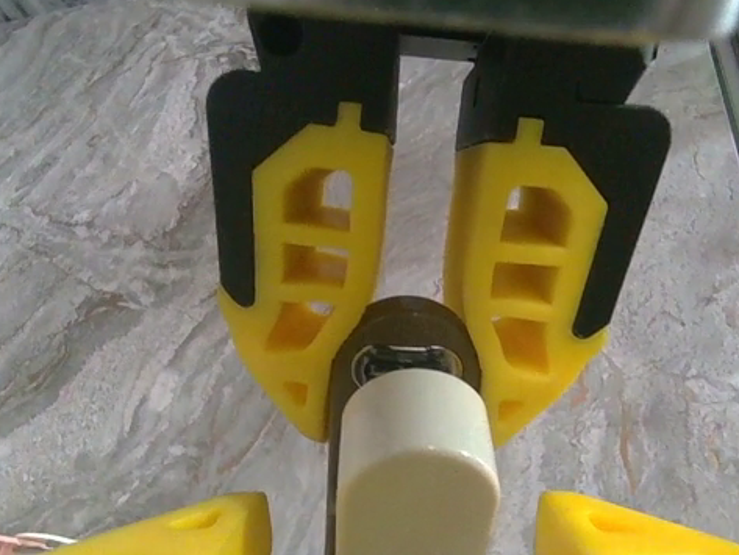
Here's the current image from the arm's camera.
* **lens-to-pixel (705,83) distance:** 0.336 m.
* **3D distance between pixel (32,501) and pixel (705,83):** 0.415 m.
* **pixel (3,214) camera depth:** 0.460 m.
* **the rounded cream cap at (410,546) z-depth:** 0.082 m.
* **distance from camera to pixel (566,188):** 0.090 m.
* **measured depth of pixel (130,264):** 0.385 m.
* **closer: pixel (177,454) or pixel (603,524):** Pixel (603,524).
* **the rounded cream cap at (410,546) → pixel (603,524) length:** 0.026 m.
